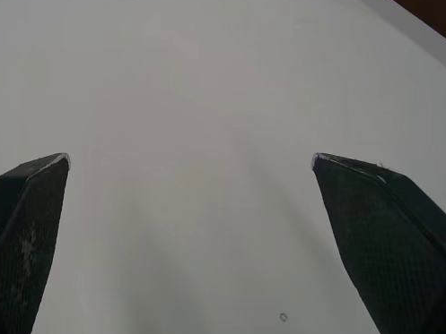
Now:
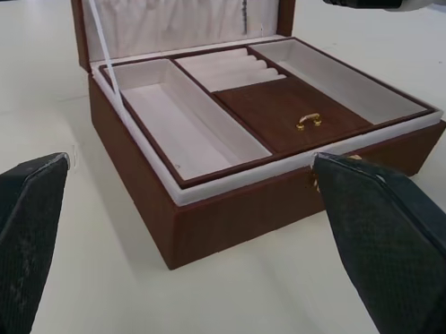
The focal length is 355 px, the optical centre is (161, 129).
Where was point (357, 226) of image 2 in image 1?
on the gripper
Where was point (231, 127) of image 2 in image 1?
out of view
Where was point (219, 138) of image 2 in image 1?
out of view
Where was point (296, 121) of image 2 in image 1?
out of view
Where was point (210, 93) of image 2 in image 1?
out of view
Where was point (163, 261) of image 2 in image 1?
out of view
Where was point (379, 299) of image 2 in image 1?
on the gripper
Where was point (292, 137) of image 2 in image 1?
out of view
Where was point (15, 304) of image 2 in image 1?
on the gripper
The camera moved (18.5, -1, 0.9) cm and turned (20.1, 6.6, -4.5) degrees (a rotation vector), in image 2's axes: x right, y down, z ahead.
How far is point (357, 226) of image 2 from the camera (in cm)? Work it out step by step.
In image 1: it moves with the camera, so can't triangulate
Estimated depth ≈ 7.8 cm
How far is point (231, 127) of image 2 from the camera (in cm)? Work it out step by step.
In image 1: out of view, so can't triangulate
Estimated depth ≈ 23.3 cm
